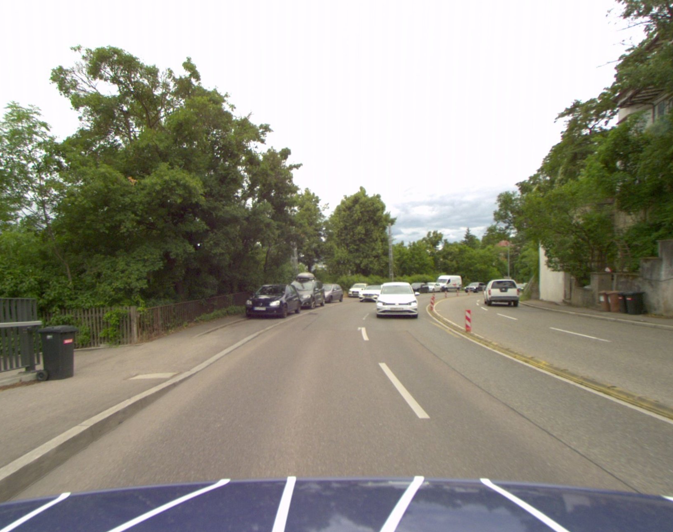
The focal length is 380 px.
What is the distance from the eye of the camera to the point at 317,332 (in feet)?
42.3

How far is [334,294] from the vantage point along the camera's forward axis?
28.3 metres

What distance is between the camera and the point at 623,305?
55.4 ft

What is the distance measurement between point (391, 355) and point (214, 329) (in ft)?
22.5

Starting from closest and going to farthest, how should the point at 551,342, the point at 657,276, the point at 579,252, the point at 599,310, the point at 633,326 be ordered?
the point at 551,342, the point at 633,326, the point at 657,276, the point at 599,310, the point at 579,252

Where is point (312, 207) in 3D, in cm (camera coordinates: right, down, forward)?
(-260, -547, 3596)

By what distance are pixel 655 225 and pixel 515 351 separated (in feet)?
50.2

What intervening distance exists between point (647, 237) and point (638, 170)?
3.34 m

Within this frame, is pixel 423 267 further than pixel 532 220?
Yes

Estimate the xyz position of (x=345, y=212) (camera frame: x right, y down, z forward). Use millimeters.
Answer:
(714, -6968, 51105)

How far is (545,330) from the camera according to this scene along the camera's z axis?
1394cm

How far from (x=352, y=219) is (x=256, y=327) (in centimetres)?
3909

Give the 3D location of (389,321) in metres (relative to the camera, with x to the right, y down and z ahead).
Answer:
(2.13, 2.40, 16.29)

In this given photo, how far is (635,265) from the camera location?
61.9ft

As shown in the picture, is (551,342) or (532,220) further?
(532,220)

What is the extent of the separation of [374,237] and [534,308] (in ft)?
87.6

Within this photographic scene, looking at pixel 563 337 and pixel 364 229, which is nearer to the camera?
pixel 563 337

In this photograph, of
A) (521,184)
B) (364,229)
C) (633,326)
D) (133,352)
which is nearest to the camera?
(133,352)

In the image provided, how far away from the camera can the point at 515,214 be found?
24.1 metres

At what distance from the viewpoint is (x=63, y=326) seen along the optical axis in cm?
934

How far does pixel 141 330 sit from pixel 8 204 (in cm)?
470

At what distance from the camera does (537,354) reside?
9344 millimetres

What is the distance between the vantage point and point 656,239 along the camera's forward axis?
1873cm
